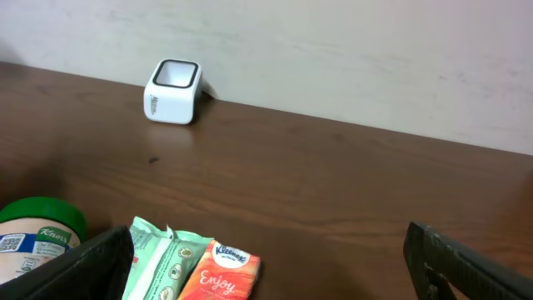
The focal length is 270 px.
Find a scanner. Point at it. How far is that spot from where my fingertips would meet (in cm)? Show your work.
Where the fingertips would meet: pixel (263, 248), depth ≈ 9.5 cm
Scanner: pixel (172, 90), depth ≈ 46.9 cm
Ahead = object depth - fingertip depth = 46.9 - 9.5 = 37.4 cm
Right of the fingertips ≈ -15.8 cm
Down from the fingertips ≈ -13.6 cm
Distance = sqrt(ahead^2 + right^2 + down^2) = sqrt(37.4^2 + (-15.8)^2 + (-13.6)^2) = 42.8 cm
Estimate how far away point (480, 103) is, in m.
0.534
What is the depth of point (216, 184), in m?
0.369
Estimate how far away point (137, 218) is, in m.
0.272
